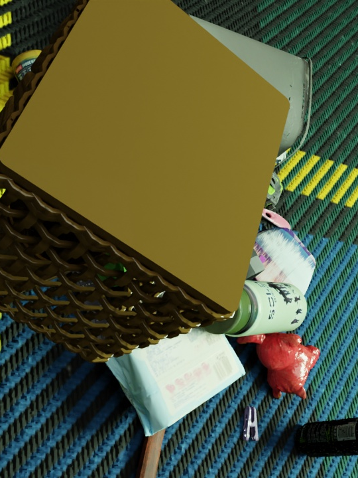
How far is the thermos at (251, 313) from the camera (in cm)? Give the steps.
Edges: (205, 327), (299, 326)
True span across the view ~ 13.2 cm
Span in the image = sqrt((299 - 205)**2 + (327 - 326)**2) = 94 px
Focal length ~ 610 px
Depth = focal length * true span / span in the image = 610 * 13.2 / 94 = 85.7 cm
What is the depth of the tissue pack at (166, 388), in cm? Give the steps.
Edges: (127, 397), (229, 341)
True span across the view ~ 15.4 cm
Span in the image = sqrt((229 - 127)**2 + (397 - 341)**2) = 116 px
Depth = focal length * true span / span in the image = 610 * 15.4 / 116 = 81.0 cm
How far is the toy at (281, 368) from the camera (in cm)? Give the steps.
Edges: (237, 338), (305, 398)
True span across the view ~ 13.9 cm
Span in the image = sqrt((305 - 237)**2 + (398 - 338)**2) = 91 px
Depth = focal length * true span / span in the image = 610 * 13.9 / 91 = 93.2 cm
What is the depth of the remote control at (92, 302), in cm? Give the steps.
Edges: (89, 277), (91, 342)
True span across the view ~ 9.0 cm
Span in the image = sqrt((91 - 89)**2 + (342 - 277)**2) = 65 px
Depth = focal length * true span / span in the image = 610 * 9.0 / 65 = 84.5 cm
